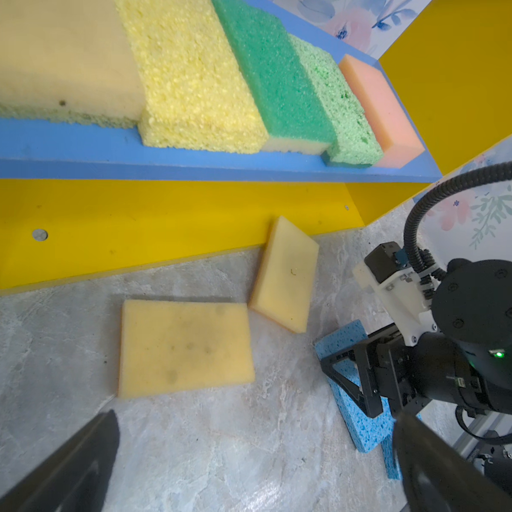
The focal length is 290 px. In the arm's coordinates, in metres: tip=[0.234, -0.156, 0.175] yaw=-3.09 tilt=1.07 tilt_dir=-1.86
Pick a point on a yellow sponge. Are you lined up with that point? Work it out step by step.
Yellow sponge: at (200, 111)
Going straight down, the gripper lands at: (136, 434)
Error right in the image ≈ -0.029 m (measured parallel to the ground, though from here the point appears right of the landing spot)
Error up in the image ≈ 0.139 m
Image right, in the arm's axes = (cos(yaw), sin(yaw)) = (cos(-3.09), sin(-3.09)) = (-0.999, -0.052)
Image up, in the arm's axes = (-sin(yaw), cos(yaw)) = (0.052, -0.999)
Move = error right × image right + error up × image up = -0.029 × (-0.999, -0.052) + 0.139 × (0.052, -0.999) = (0.036, -0.137) m
New position = tip + move = (0.234, -0.156) + (0.036, -0.137) = (0.270, -0.293) m
Length of the move = √(0.036² + (-0.137)²) = 0.142 m
Lined up (within 0.02 m)? 0.142 ≥ 0.02, so no
